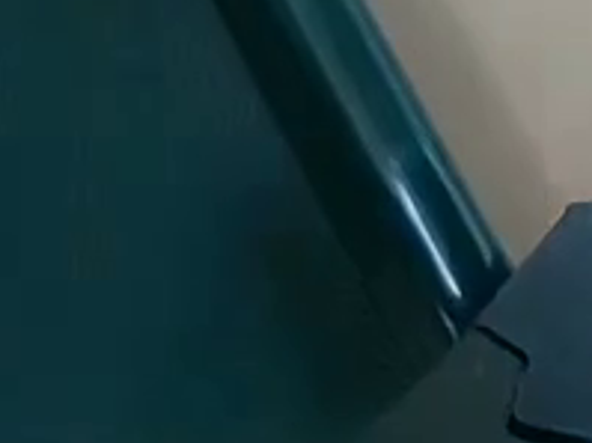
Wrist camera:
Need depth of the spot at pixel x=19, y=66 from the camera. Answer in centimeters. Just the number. 15.8
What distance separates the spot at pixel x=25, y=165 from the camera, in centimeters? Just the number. 16.0
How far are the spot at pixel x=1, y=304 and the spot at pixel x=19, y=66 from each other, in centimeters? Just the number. 3.6
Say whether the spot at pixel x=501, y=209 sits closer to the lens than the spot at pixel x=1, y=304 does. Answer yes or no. Yes
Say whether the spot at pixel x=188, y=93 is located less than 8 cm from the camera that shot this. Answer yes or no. No
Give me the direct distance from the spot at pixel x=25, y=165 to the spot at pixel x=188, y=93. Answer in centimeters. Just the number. 2.9
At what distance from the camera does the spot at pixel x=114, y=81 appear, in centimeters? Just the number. 15.3
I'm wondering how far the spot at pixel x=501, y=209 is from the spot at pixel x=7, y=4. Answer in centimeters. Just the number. 8.1
